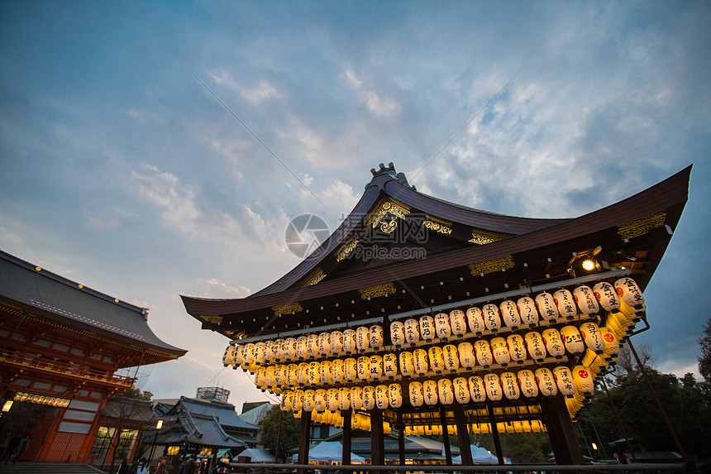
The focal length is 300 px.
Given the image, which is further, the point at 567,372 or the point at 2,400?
the point at 2,400

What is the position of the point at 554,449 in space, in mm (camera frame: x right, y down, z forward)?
(4899, 5235, 7496)

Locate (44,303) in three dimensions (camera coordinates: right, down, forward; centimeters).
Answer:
(-2073, 441, 2027)

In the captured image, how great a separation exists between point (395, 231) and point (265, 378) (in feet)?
19.8

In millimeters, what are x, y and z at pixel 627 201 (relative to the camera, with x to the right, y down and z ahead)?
(4993, -654, 5594)

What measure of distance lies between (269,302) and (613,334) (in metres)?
8.36

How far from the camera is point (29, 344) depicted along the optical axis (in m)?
17.8

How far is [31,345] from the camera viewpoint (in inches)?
703

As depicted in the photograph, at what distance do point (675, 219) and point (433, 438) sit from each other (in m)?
44.0

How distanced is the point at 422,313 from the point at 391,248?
248cm

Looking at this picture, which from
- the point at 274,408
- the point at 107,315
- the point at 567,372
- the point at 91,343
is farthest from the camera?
the point at 274,408

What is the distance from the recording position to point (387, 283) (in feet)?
25.1

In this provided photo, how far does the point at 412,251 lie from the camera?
30.3 feet

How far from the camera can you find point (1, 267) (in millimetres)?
19656

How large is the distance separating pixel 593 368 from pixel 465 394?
290cm

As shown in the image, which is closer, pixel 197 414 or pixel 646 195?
pixel 646 195

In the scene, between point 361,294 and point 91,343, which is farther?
point 91,343

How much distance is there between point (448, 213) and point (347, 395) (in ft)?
19.0

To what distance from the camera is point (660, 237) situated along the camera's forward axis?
18.8 feet

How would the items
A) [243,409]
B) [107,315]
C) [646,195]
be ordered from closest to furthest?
[646,195] < [107,315] < [243,409]

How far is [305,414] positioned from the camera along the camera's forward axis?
9.12 meters

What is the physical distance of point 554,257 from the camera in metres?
6.45

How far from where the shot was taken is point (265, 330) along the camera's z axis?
10.3m
